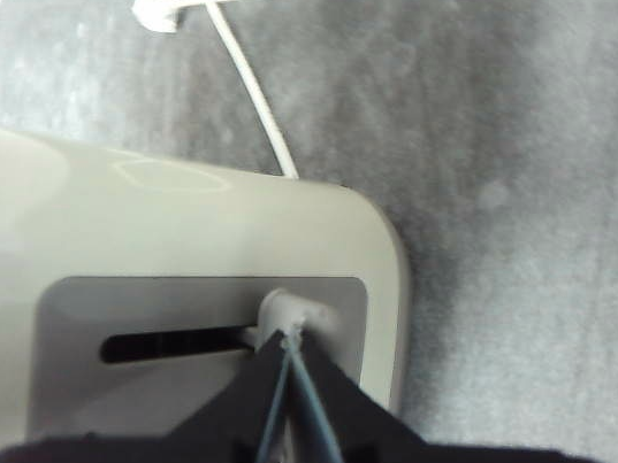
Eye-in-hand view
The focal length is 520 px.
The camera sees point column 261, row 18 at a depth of 12 inches.
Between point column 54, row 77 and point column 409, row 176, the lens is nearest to point column 409, row 176.
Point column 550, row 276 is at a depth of 7 inches.
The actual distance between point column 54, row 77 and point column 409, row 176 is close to 21 inches.
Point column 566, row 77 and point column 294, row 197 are 4 inches apart.
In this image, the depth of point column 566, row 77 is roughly 7 inches.
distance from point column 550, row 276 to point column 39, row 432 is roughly 6 inches
